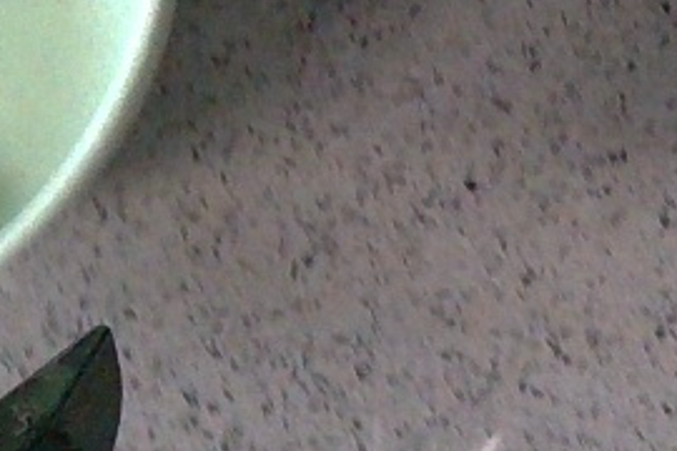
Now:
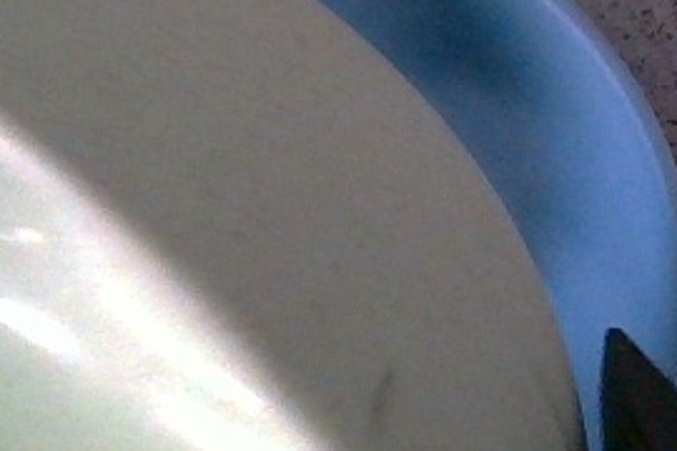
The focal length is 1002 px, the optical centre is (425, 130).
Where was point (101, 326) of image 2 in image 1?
out of view
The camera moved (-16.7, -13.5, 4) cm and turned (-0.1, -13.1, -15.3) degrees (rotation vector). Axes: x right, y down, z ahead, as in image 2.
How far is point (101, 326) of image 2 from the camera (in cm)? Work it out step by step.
Same point in image 1: out of view, so can't triangulate
Estimated depth ≈ 14.9 cm
